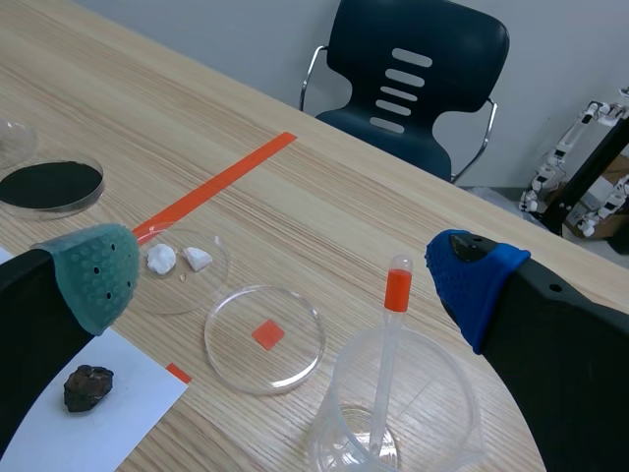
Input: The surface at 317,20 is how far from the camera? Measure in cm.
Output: Approximately 122.5 centimeters
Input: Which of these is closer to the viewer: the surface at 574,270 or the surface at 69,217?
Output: The surface at 69,217
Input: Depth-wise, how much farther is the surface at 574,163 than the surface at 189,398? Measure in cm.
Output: Approximately 134.1 centimeters
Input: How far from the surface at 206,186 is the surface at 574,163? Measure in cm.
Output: Approximately 169.9 centimeters
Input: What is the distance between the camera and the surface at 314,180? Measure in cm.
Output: Approximately 45.4 centimeters
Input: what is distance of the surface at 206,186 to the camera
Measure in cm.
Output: Approximately 40.6 centimeters
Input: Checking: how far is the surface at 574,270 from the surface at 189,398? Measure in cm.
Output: Approximately 43.0 centimeters
